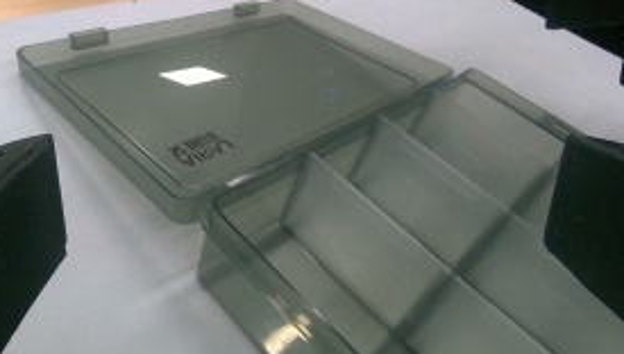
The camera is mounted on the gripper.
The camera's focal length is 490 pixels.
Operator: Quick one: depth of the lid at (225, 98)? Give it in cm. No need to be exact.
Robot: It's roughly 26 cm from the lens.
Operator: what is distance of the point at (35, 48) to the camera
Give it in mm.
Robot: I'd estimate 225 mm.
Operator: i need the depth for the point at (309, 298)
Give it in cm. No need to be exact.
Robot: That's 19 cm.
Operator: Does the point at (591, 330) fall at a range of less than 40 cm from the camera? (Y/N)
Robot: Y
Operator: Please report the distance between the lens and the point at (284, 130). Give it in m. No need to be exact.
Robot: The camera is 0.26 m from the point at (284, 130).
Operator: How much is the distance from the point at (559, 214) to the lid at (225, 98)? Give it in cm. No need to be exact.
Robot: 19 cm or so.
